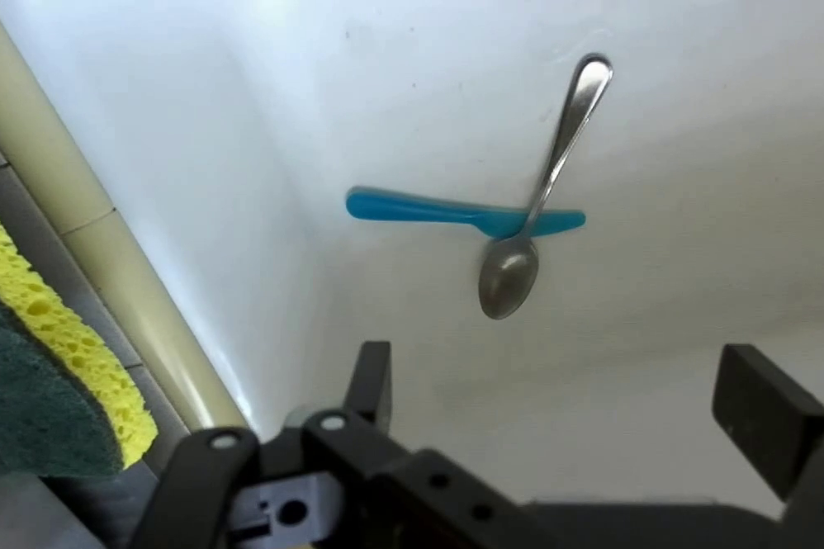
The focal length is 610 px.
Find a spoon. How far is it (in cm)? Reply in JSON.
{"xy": [510, 265], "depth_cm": 45.7}
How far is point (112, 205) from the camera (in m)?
0.290
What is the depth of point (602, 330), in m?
0.493
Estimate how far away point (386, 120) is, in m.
0.415
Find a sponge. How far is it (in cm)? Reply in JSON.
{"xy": [4, 347], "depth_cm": 21.4}
